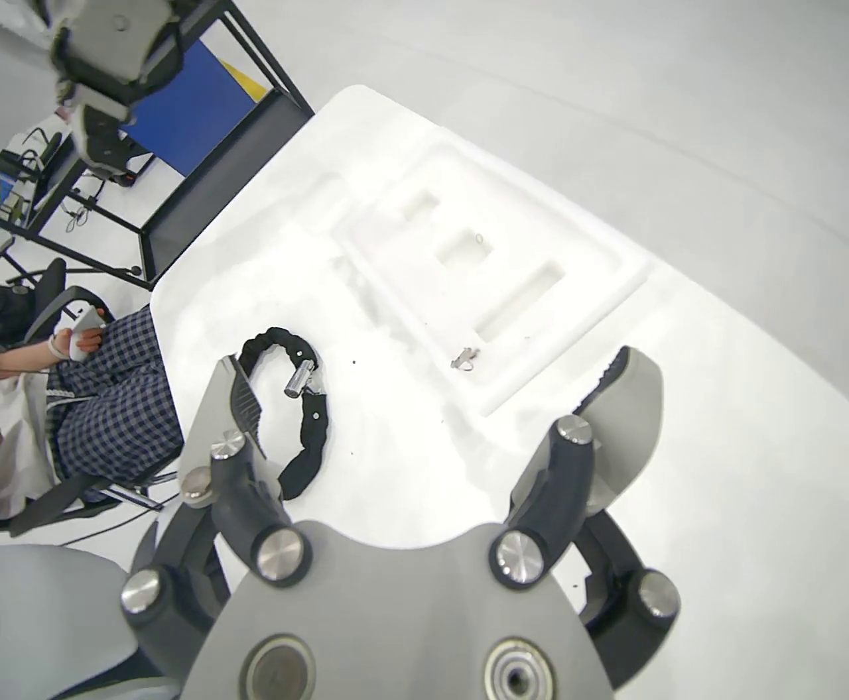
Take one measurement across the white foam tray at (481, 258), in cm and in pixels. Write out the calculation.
True size ~ 20.5 cm
Opposite edges: (403, 323), (556, 192)
Size in the image = sqrt((556 - 403)**2 + (323 - 192)**2) = 201 px
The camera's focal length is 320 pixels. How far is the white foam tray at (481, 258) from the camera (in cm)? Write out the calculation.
Depth = focal length * true size / size in the image = 320 * 20.5 / 201 = 32.6 cm
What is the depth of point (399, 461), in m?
0.33
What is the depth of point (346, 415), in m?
0.37
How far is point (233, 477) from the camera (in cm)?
7.5
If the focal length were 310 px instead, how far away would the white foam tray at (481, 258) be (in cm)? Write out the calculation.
Depth = focal length * true size / size in the image = 310 * 20.5 / 201 = 31.6 cm
